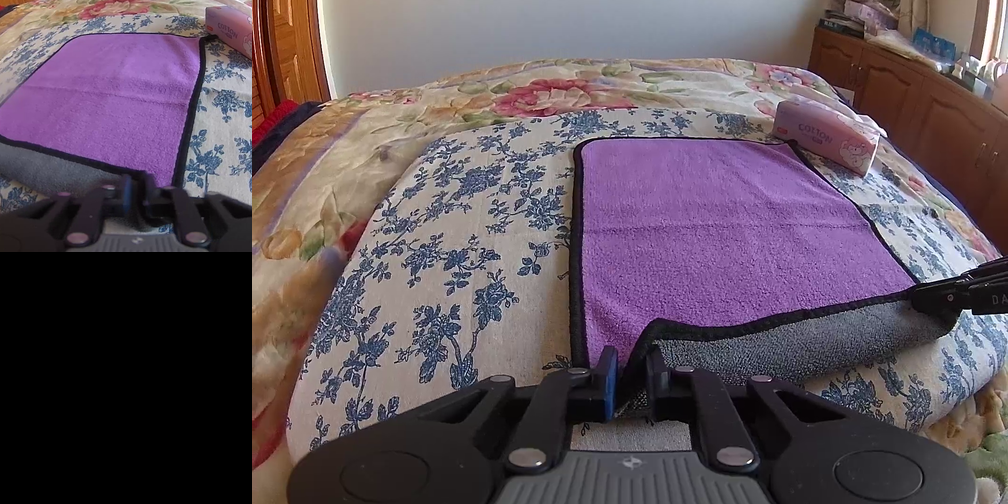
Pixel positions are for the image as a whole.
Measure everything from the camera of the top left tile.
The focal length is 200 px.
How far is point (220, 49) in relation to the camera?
308mm

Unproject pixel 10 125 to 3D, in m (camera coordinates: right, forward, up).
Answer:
(-0.165, 0.256, 0.002)

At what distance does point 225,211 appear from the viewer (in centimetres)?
6.6

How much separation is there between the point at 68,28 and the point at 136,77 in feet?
1.139

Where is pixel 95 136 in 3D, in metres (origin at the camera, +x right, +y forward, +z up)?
(-0.032, 0.216, -0.011)

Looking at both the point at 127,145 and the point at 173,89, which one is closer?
the point at 127,145

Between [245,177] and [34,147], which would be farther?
[34,147]

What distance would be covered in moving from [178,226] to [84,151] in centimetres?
15.8

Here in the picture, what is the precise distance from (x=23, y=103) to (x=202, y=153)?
261 millimetres

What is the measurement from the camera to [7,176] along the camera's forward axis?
202mm

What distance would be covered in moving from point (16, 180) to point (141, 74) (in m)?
0.211

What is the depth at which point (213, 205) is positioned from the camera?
2.82 inches

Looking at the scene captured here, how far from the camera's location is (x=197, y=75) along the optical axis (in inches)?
10.04

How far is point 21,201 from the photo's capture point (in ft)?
0.592

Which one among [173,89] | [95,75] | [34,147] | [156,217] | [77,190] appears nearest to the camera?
[156,217]

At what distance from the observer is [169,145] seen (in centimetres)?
19.3

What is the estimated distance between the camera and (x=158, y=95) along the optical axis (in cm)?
24.2
